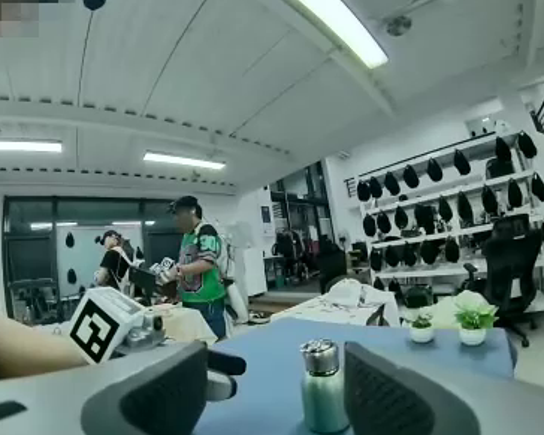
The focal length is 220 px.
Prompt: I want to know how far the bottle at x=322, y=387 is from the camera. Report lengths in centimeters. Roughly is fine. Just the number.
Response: 26

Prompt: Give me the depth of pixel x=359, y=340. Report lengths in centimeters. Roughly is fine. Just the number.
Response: 57

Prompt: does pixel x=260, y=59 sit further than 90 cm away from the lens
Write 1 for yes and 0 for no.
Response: 1

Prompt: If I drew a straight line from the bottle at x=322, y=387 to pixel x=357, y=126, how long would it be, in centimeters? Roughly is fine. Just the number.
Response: 362

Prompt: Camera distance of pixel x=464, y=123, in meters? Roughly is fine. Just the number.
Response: 5.13

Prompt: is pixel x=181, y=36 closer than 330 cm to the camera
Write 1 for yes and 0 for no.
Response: 1

